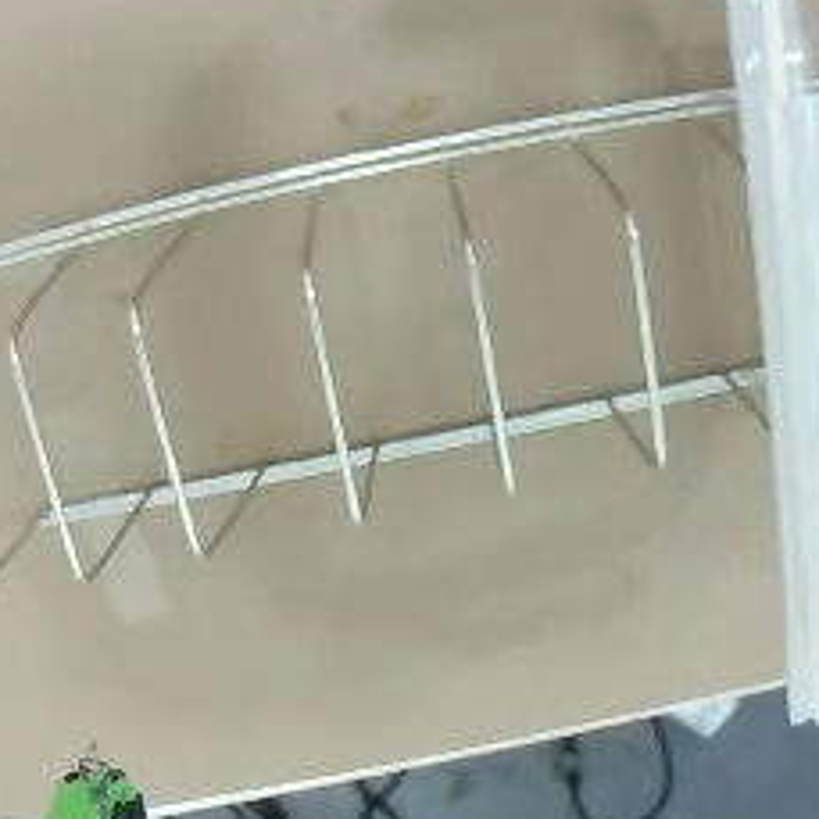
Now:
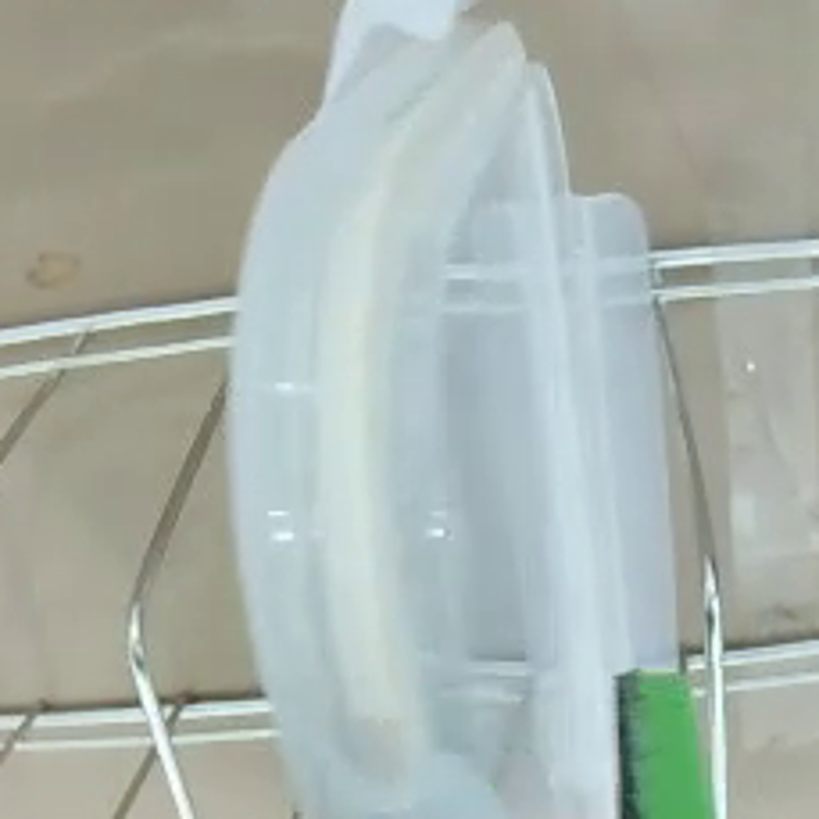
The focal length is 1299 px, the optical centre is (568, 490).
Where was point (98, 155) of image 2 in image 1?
[457, 30]
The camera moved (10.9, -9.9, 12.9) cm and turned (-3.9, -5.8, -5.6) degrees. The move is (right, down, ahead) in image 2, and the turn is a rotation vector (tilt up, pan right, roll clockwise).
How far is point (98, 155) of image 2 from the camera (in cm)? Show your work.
Same point in image 1: (457, 30)
Lens distortion: too large to triangulate
Depth by eye ≈ 23.2 cm
